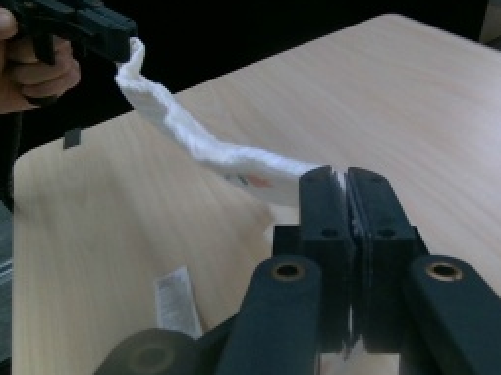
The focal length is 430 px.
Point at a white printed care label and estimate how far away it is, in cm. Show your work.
Location: (173, 287)
Edge pixels: (158, 310), (192, 302)
Apparent span = √((192 − 158)² + (310 − 302)²) = 35 px
Real span ≈ 2.7 cm
Depth = focal length × real span / apparent span = 430 × 2.7 / 35 = 33.2 cm
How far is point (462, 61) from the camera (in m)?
0.546
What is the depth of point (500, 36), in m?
1.851
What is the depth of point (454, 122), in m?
0.450
